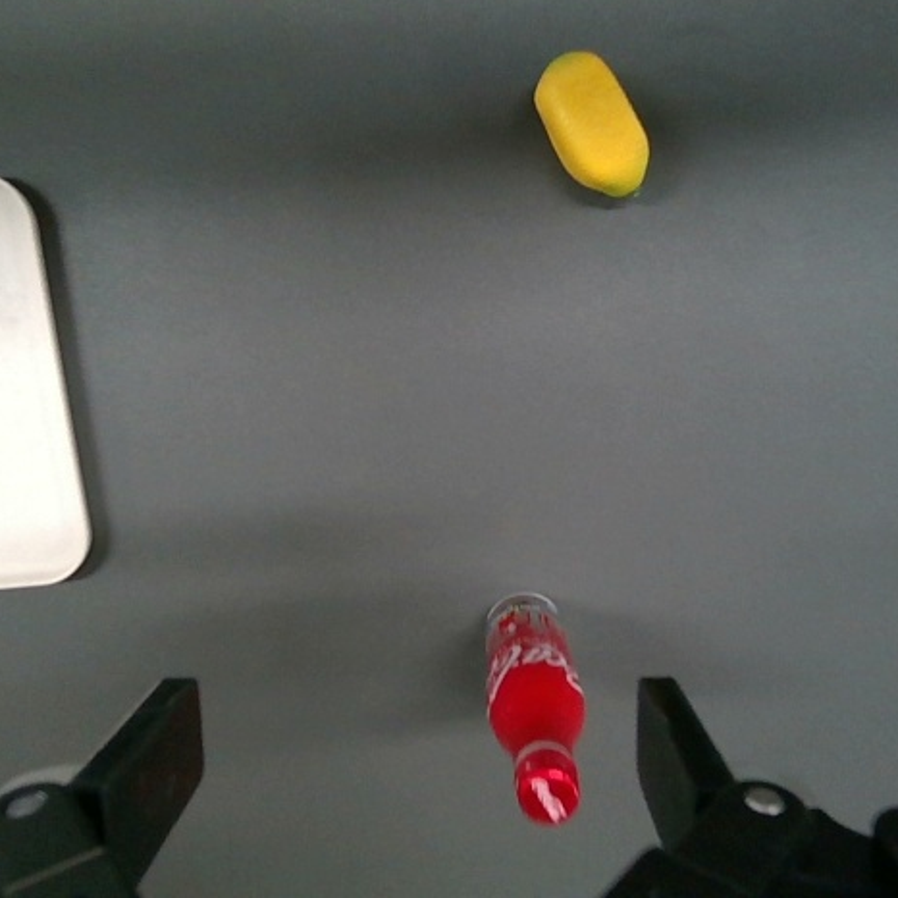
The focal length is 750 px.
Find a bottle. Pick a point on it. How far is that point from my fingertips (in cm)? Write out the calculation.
Where the fingertips would meet: at (411, 691), depth: about 15.5 cm
Bottle: at (536, 704), depth: about 36.2 cm
Ahead = object depth - fingertip depth = 36.2 - 15.5 = 20.7 cm
Right of the fingertips: about 4.8 cm
Down from the fingertips: about 7.8 cm
Distance = sqrt(ahead^2 + right^2 + down^2) = sqrt(20.7^2 + 4.8^2 + 7.8^2) = 22.6 cm
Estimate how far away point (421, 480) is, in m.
0.485
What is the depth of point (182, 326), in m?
0.474
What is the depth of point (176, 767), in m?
0.131
